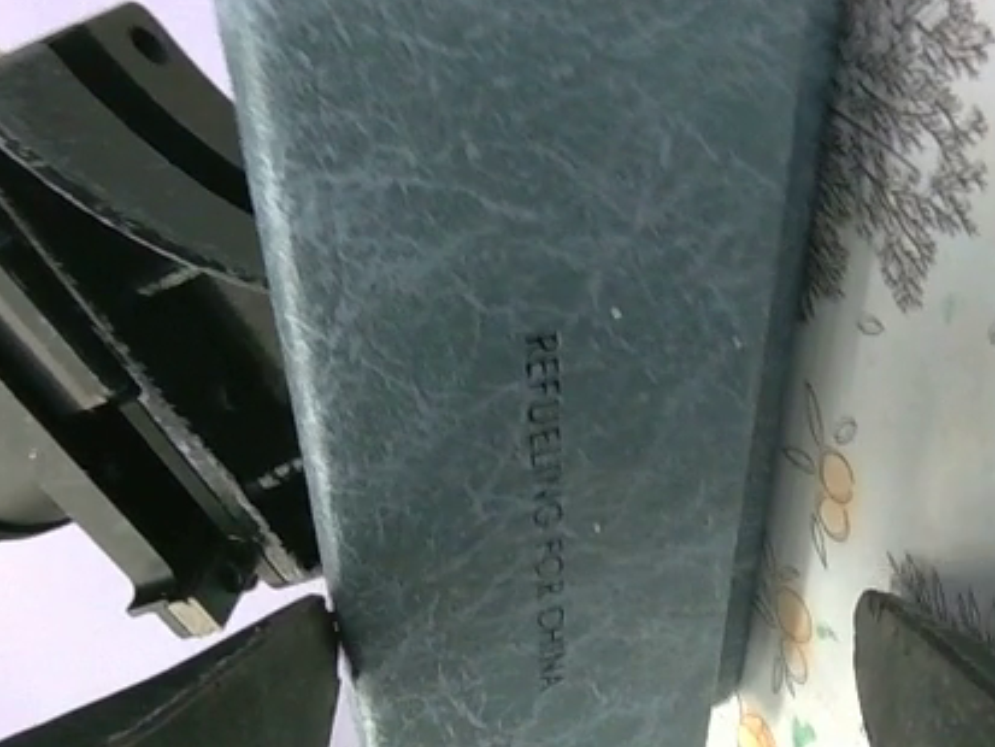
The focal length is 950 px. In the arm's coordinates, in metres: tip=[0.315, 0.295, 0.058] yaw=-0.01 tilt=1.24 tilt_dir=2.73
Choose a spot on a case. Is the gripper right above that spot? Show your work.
Case: at (548, 343)
Where the gripper would land: (590, 619)
Offset right in the picture: about 0.004 m
Offset up in the picture: about 0.047 m
Picture right, in the arm's axes = (cos(yaw), sin(yaw)) = (cos(-0.01), sin(-0.01)) = (1.000, -0.010)
Picture up, in the arm's axes = (-sin(yaw), cos(yaw)) = (0.010, 1.000)
Move = offset right * picture right + offset up * picture up = 0.004 * (1.000, -0.010) + 0.047 * (0.010, 1.000) = (0.004, 0.047) m
Goal = tip + move = (0.315, 0.295) + (0.004, 0.047) = (0.319, 0.342) m
Length of the move = sqrt(0.004^2 + 0.047^2) = 0.047 m
Lined up (within 0.02 m)? 0.047 >= 0.02, so no
